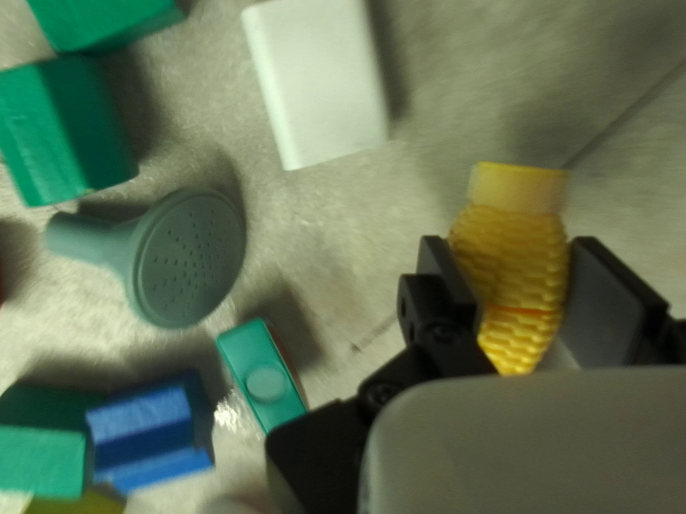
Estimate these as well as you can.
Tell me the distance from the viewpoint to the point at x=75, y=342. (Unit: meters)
0.209 meters
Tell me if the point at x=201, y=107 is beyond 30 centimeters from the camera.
no
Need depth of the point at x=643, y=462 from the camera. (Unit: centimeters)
7.0 centimeters
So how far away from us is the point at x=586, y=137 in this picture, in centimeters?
21.3 centimeters
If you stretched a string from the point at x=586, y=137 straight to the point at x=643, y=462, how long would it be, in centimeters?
17.1 centimeters
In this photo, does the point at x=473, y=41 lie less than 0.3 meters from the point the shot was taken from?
yes
